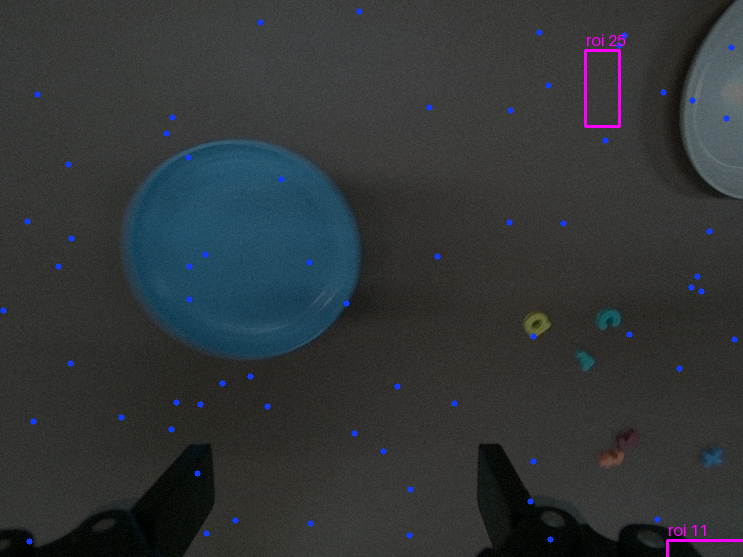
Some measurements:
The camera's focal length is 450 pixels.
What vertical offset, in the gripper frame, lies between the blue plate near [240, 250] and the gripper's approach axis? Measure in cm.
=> Up: 7.1 centimeters.
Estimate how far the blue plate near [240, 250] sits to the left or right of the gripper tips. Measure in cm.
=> Left: 11.2 centimeters.
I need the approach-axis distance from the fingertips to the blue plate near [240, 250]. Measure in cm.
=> 25.1 centimeters.
